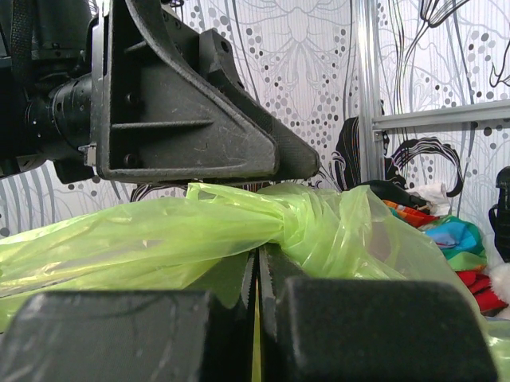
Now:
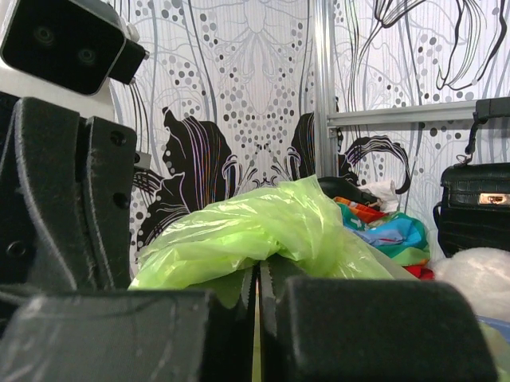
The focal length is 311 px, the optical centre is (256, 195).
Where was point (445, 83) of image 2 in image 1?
[500, 80]
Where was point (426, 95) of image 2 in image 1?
[479, 94]
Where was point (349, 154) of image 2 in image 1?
[396, 157]
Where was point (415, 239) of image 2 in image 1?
[469, 243]
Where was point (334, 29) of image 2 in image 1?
[378, 33]
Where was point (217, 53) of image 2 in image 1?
[263, 64]
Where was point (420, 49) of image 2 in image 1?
[471, 47]
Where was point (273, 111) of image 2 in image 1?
[317, 116]
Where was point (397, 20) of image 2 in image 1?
[445, 18]
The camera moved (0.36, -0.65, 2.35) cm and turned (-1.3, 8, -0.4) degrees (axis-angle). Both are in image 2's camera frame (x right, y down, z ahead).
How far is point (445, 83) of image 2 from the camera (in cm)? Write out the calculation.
In image 1: (500, 80)
Lens distortion: too large to triangulate
Depth by eye ≈ 55.8 cm
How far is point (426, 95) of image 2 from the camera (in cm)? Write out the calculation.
In image 1: (479, 94)
Lens distortion: small
Corrected for the turn = (479, 94) rotated by (1.3, -8, 0.4) degrees = (421, 96)
Parallax in x = 421 − 426 = -5 px, too small to triangulate
Depth by eye ≈ 59.2 cm
